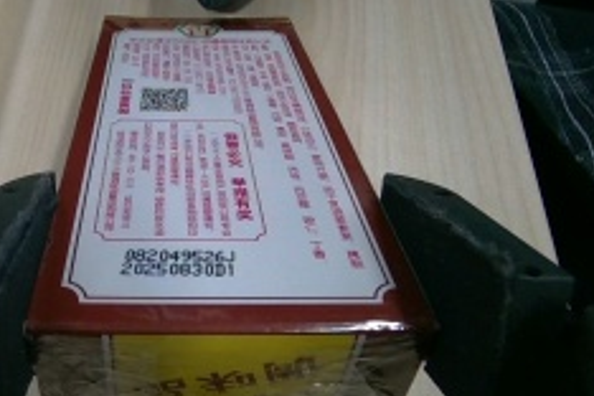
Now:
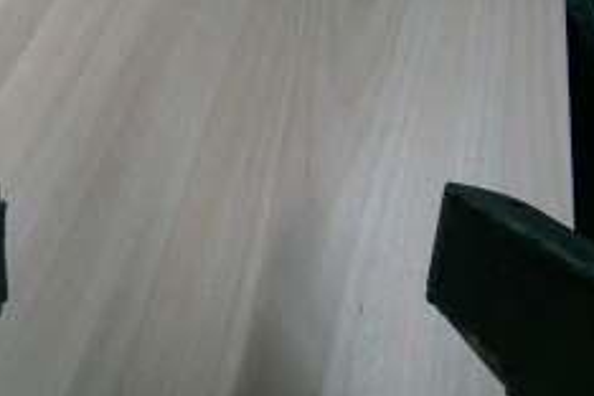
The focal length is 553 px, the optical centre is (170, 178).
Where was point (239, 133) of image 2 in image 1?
hidden
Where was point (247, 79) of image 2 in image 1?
hidden
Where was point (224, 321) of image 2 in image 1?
out of view
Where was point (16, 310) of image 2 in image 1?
out of view
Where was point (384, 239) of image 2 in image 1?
out of view
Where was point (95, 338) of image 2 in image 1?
out of view
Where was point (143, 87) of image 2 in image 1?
hidden
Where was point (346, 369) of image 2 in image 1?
out of view
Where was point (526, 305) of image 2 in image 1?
on the gripper
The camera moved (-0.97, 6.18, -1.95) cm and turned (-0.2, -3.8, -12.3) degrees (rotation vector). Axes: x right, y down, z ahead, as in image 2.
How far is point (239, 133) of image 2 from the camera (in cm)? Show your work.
In image 1: hidden, so can't triangulate
Depth by eye ≈ 16.2 cm
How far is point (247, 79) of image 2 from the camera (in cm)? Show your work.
In image 1: hidden, so can't triangulate
Depth by eye ≈ 17.0 cm
